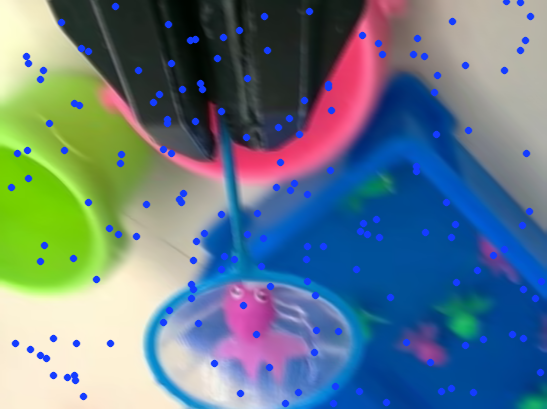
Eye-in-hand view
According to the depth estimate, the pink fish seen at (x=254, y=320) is 17.9cm from the camera.
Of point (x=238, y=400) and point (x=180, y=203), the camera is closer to point (x=238, y=400).
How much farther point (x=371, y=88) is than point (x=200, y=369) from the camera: 4.4cm.
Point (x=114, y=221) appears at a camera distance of 26.6cm.
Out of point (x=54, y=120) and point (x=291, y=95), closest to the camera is point (x=291, y=95).
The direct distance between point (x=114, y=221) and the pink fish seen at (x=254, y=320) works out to 11.9cm.
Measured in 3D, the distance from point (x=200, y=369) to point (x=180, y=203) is 18.7cm.
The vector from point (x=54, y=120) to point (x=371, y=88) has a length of 16.3cm.
